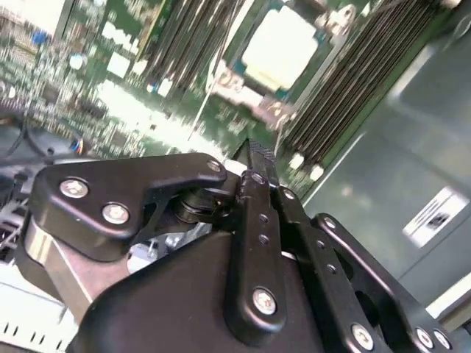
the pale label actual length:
1.3 inches
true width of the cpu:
1.7 inches
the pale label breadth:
0.6 inches
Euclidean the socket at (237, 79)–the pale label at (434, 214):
6.0 inches
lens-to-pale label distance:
5.9 inches
